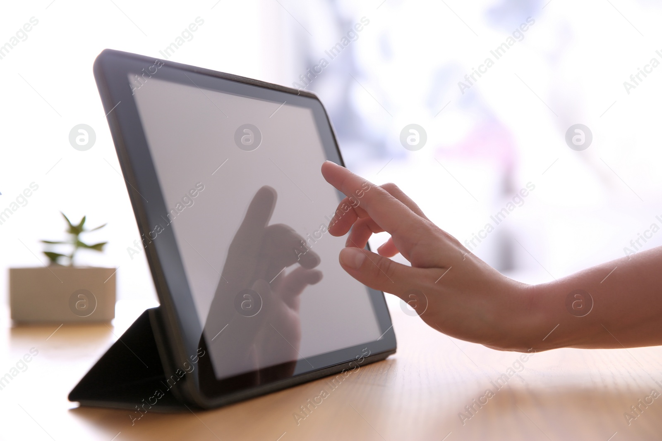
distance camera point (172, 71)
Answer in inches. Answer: 11.4 inches.
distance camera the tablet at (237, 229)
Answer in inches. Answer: 11.3 inches.
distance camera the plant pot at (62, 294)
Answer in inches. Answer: 18.4 inches.
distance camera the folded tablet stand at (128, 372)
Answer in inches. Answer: 10.3 inches.
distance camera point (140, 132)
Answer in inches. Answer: 10.2 inches.
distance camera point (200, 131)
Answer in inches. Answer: 11.5 inches.
